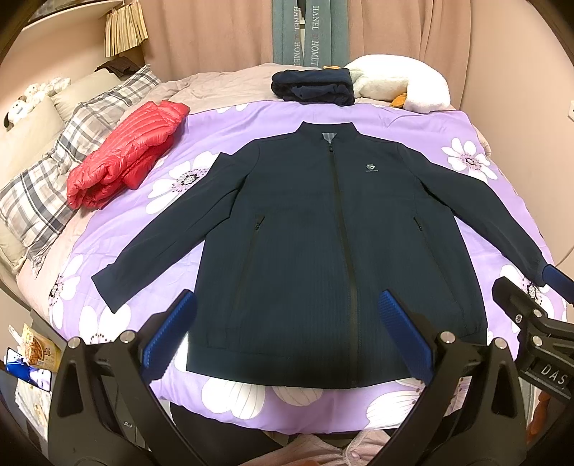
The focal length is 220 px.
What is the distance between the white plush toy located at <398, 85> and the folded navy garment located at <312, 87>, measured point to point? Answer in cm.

The distance is about 35 centimetres.

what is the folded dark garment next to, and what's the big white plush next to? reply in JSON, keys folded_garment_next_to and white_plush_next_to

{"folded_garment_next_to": "white plush", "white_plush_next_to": "folded dark garment"}

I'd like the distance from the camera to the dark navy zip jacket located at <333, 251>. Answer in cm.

Estimated at 36 centimetres.

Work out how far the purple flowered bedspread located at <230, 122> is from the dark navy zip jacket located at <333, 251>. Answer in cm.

It comes to 61 centimetres.

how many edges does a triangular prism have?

nine edges

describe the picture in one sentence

A dark zip jacket is spread out flat on a purple flowered bedspread, with a red puffy item, a folded dark garment and a white plush around it and black gripper parts in the foreground.

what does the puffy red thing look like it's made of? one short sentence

It looks like padded, slightly shiny synthetic fabric.

